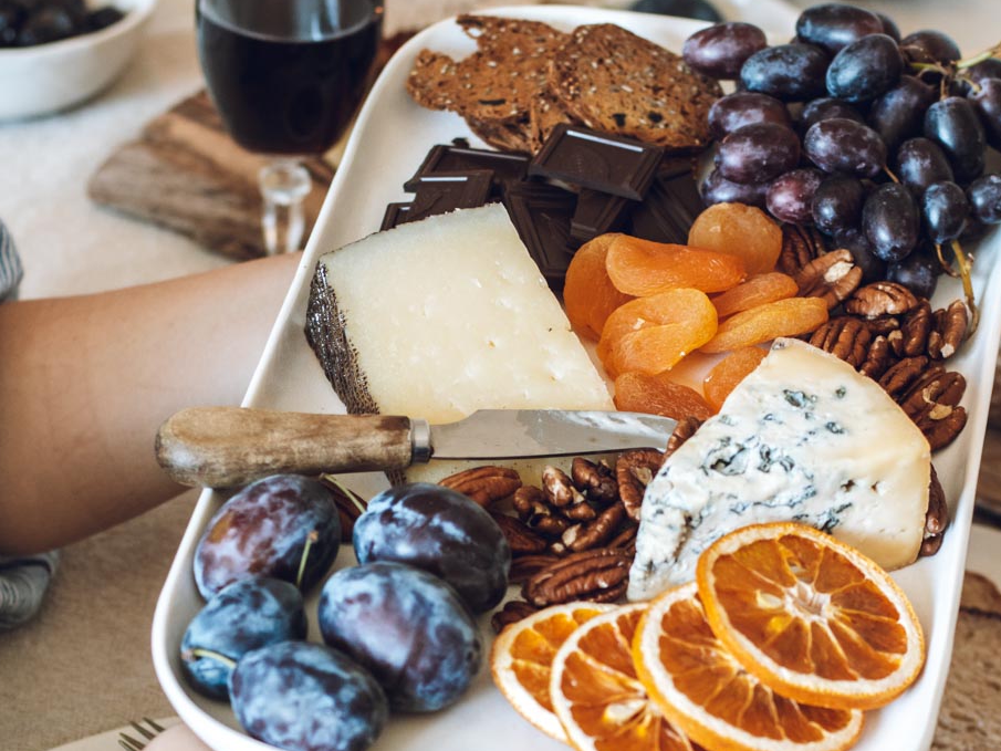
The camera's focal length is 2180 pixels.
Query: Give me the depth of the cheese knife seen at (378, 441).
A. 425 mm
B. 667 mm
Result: B
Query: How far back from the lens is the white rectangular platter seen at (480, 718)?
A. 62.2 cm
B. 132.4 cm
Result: A
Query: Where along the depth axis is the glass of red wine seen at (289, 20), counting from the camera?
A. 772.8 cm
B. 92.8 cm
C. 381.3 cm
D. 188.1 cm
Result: B
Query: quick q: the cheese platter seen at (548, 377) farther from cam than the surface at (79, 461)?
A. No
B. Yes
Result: A
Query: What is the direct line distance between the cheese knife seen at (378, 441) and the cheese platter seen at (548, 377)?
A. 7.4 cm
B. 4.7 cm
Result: A
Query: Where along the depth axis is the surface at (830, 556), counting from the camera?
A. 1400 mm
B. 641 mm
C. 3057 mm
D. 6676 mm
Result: B
